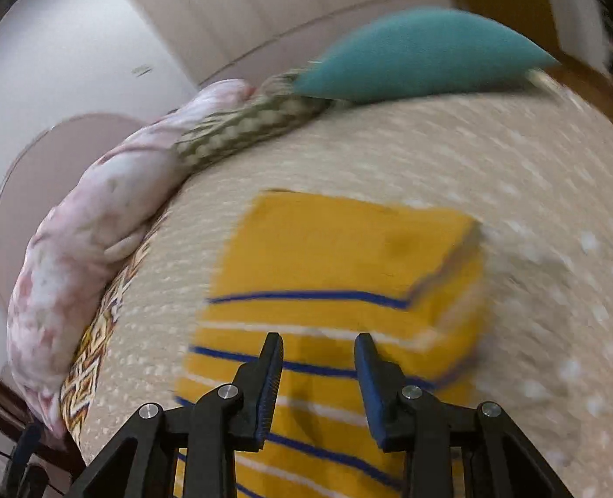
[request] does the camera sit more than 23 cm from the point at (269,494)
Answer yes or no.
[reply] no
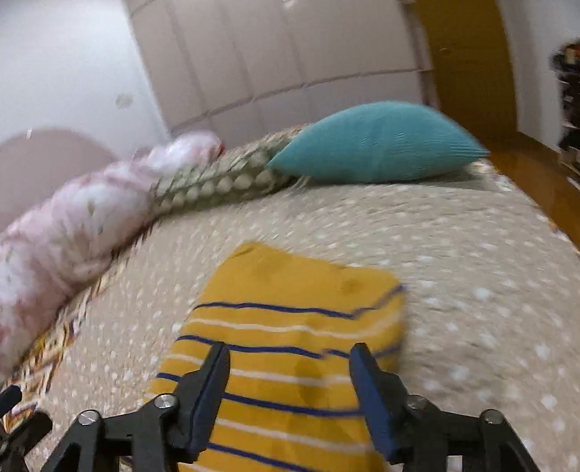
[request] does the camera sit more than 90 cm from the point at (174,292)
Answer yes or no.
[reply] no
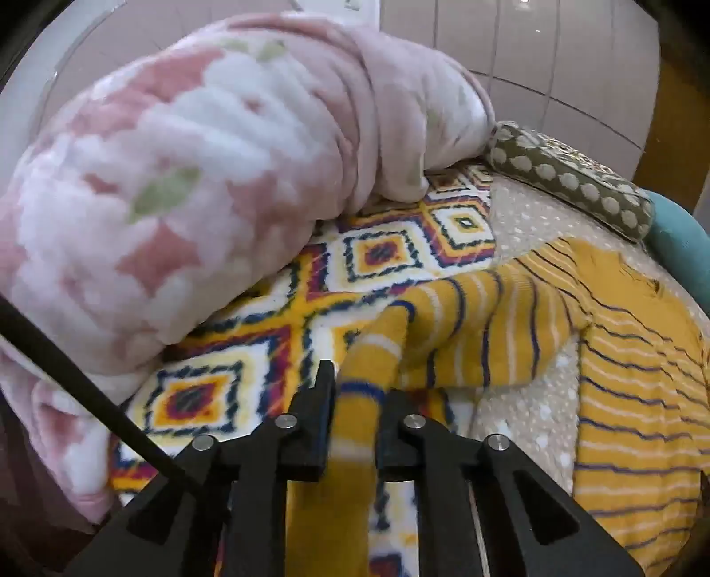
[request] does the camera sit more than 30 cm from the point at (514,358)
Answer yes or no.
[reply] no
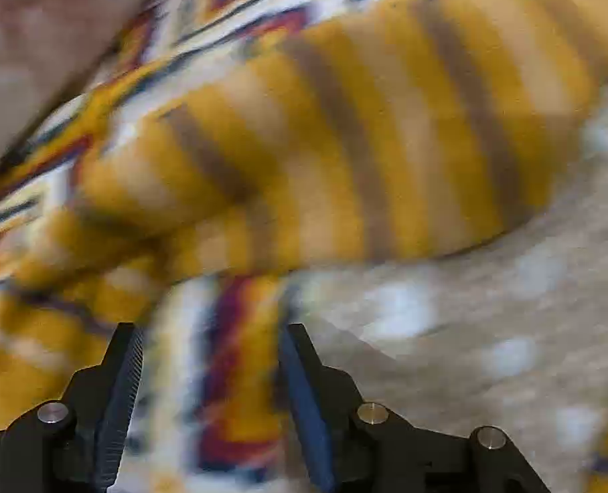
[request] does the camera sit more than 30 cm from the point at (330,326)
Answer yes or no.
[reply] no
